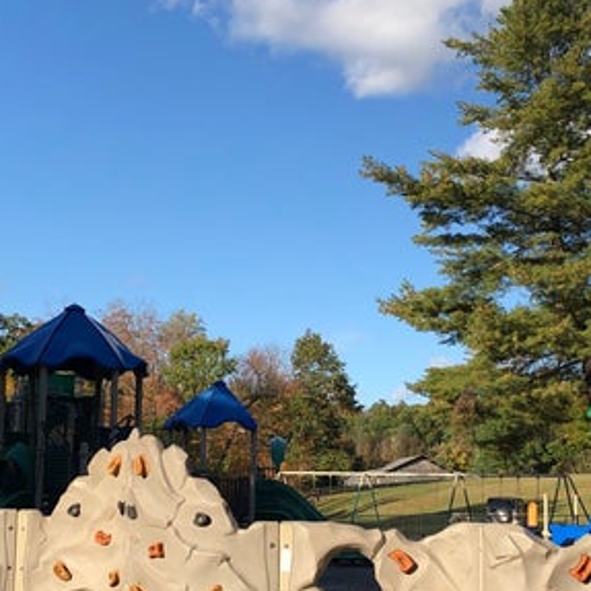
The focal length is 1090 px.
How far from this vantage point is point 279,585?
22.6 feet

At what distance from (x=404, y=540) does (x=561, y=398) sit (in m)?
19.8

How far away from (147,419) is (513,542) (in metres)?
40.0

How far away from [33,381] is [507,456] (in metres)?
14.1

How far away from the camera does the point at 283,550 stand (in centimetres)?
694

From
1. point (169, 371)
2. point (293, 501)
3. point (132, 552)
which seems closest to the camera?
point (132, 552)

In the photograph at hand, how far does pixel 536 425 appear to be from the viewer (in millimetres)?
26660

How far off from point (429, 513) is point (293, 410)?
2041 cm

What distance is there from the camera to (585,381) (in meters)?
26.7

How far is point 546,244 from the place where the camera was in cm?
2771

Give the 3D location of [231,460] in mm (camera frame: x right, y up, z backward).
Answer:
(-2621, -6768, -44061)

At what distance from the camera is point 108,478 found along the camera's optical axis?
8.20 meters

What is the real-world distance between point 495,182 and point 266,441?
24.6m

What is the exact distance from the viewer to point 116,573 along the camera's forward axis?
7.98m

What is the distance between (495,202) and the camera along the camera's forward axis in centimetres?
2770

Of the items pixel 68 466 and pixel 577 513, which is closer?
pixel 68 466

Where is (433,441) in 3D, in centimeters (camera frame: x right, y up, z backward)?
(951, -1012, -7460)

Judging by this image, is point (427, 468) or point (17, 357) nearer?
point (17, 357)

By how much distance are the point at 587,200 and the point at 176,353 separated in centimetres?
2160

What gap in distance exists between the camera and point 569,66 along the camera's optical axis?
27179mm

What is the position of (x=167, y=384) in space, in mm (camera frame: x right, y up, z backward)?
(-5289, -3678, -44640)

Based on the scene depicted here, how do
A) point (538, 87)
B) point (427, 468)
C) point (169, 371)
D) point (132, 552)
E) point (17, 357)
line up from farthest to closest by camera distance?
1. point (427, 468)
2. point (169, 371)
3. point (538, 87)
4. point (17, 357)
5. point (132, 552)

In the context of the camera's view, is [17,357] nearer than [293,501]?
Yes
